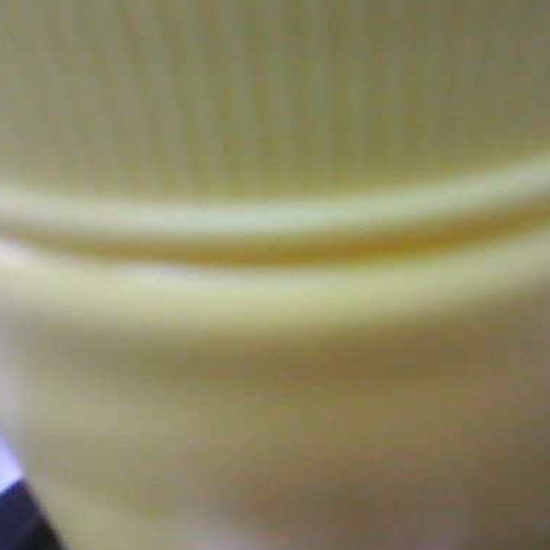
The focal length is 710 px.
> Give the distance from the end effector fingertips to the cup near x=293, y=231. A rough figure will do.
I'd put it at 8 centimetres.
